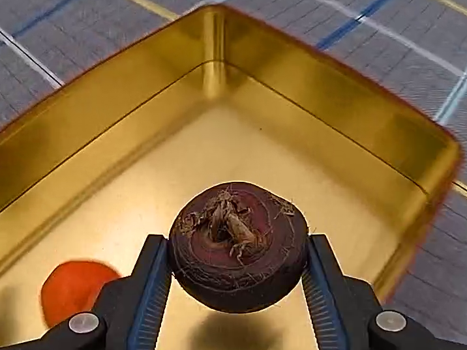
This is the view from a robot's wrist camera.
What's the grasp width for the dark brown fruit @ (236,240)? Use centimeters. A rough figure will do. approx. 4 centimeters
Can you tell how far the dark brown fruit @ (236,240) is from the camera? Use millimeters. approx. 107 millimeters
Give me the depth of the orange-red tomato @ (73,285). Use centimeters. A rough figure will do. approx. 14 centimeters
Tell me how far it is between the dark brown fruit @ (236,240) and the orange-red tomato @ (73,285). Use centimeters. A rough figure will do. approx. 8 centimeters
